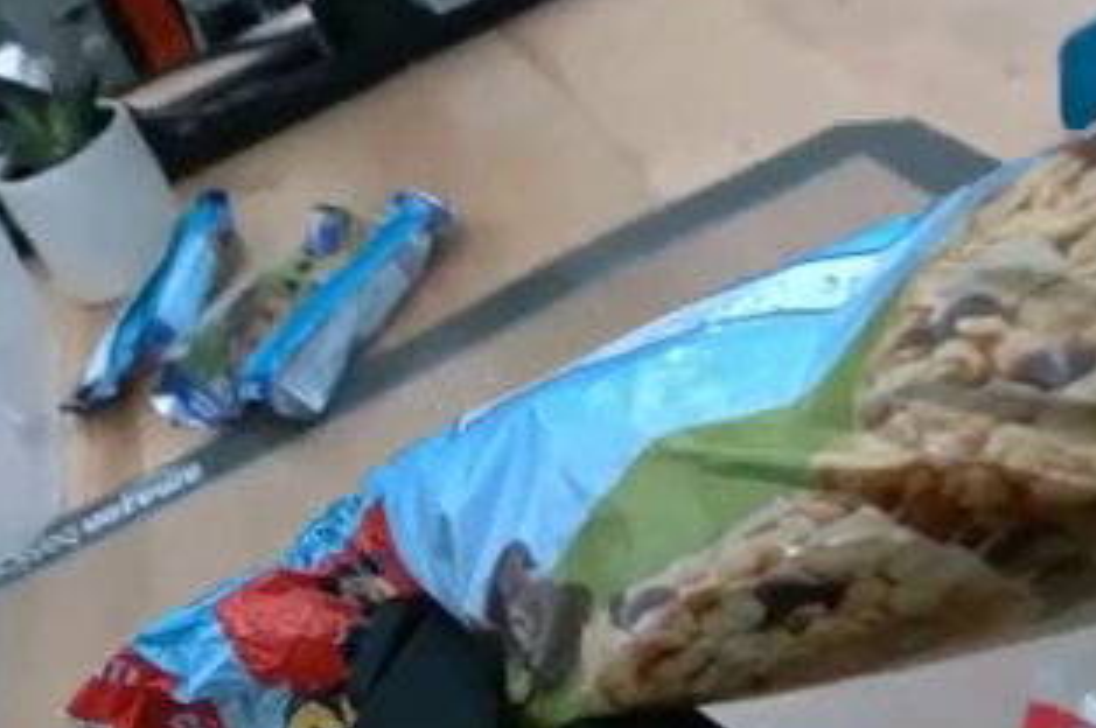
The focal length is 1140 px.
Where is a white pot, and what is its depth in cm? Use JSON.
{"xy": [92, 208], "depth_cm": 54.7}
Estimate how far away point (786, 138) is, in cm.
46.8
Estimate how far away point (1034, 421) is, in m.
0.075
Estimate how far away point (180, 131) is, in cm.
65.0
